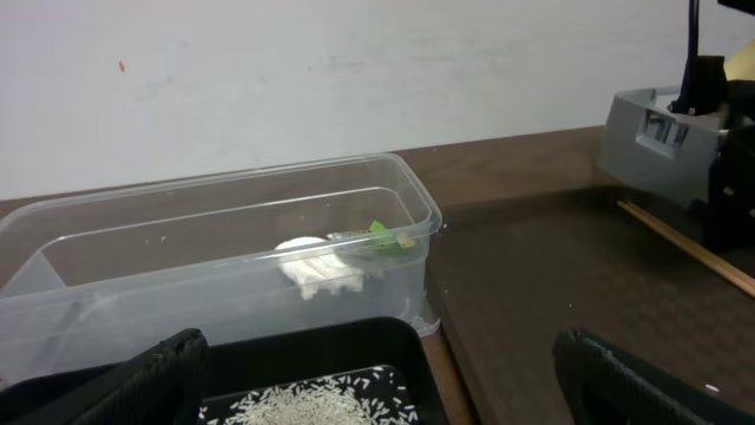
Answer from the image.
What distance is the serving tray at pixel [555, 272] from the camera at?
35.7cm
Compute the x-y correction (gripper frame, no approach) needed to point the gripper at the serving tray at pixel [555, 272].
16.3cm right, then 13.4cm down
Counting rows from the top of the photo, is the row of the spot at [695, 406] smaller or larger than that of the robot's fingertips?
larger
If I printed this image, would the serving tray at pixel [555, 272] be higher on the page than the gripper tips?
yes
